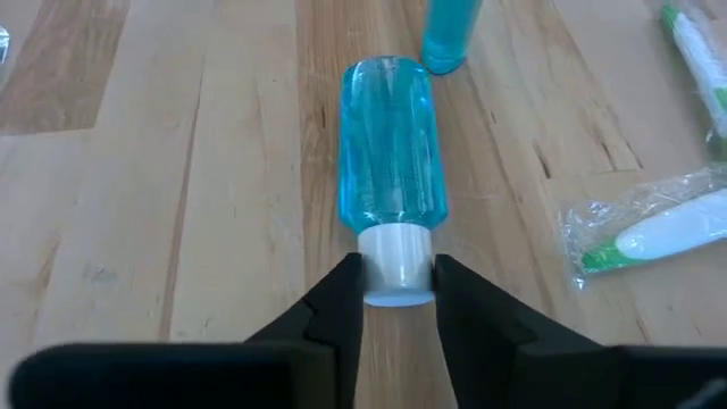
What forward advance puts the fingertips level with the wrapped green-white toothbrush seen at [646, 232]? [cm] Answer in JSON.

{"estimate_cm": 1.0}

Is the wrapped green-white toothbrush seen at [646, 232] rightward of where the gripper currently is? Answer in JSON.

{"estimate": true}

